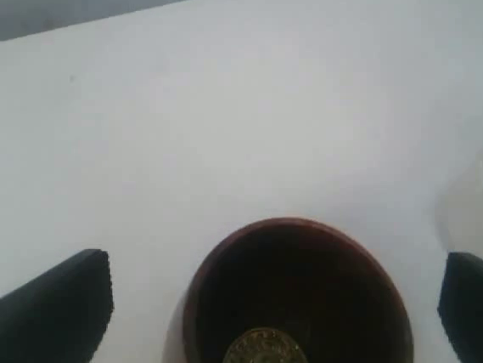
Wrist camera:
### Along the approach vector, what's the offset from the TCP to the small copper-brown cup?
4cm

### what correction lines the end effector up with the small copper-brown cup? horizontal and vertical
right 1cm and down 3cm

